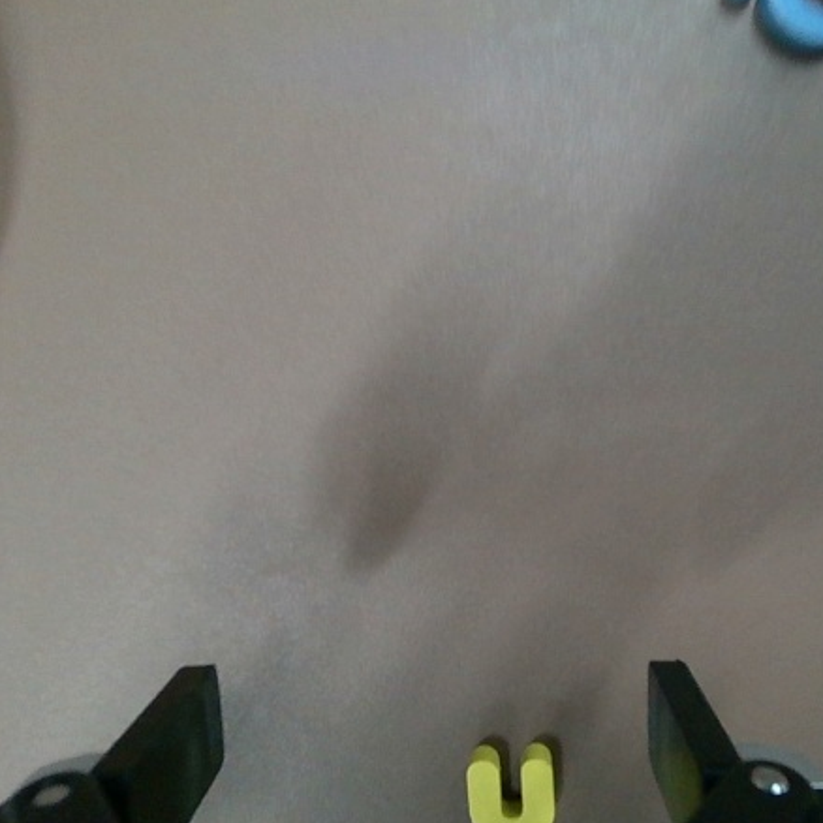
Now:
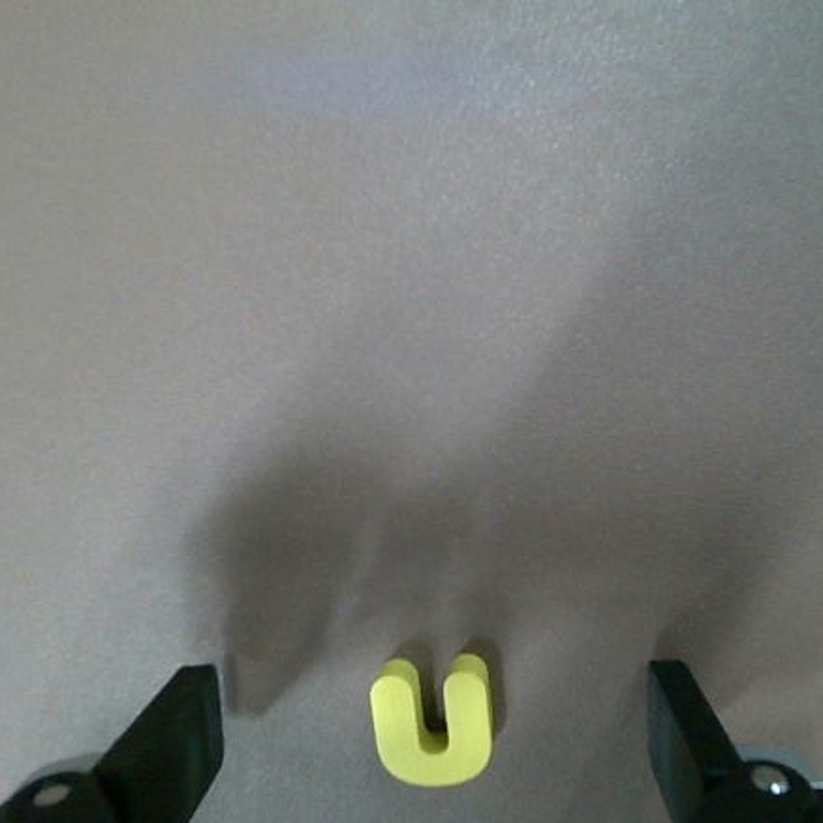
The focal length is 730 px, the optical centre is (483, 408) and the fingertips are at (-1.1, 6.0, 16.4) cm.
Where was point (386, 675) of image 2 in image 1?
[477, 760]
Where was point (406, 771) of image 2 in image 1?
out of view
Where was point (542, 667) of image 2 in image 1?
[593, 755]
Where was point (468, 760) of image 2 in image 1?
[538, 822]
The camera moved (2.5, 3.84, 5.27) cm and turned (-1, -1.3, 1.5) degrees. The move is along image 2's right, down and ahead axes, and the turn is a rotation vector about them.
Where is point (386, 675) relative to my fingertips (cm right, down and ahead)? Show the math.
Match in image 1: (477, 760)
Lens distortion: small
With the camera's turn undone = (477, 760) rotated by (1, 1.3, -1.5) degrees = (503, 744)
Shift in x = 503 − 386 = 117 px
Pixels from centre = 503 − 483 = 20 px
Depth = (focal length × move right − pixels from centre × move ahead) / shift = (730 × 2.5 − 20 × 5.27) / 117 = (1825 − 105.4) / 117 = 1719.6 / 117 = 14.7 cm
Right of the camera = (x − centre x) × depth / focal length = (386 − 483) × 14.7 / 730 = -2.0 cm
Down from the camera = (y − centre y) × depth / focal length = (675 − 408) × 14.7 / 730 = 5.4 cm
Offset = (right, down, depth) − fingertips = (-2.0, 5.4, 14.7) − (-1.1, 6.0, 16.4) = (-0.9, -0.6, -1.7) cm
If I closed now, would that point be between the fingertips? yes
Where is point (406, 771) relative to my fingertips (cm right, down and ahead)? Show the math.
Match in image 1: out of view, so can't triangulate
Depth by eye ≈ 14.6 cm
Right of the camera = (x − centre x) × depth / focal length = (406 − 483) × 14.6 / 730 = -1.5 cm
Down from the camera = (y − centre y) × depth / focal length = (771 − 408) × 14.6 / 730 = 7.3 cm
Offset = (right, down, depth) − fingertips = (-1.5, 7.3, 14.6) − (-1.1, 6.0, 16.4) = (-0.4, 1.3, -1.8) cm
If I closed now, would that point be between the fingertips? maybe
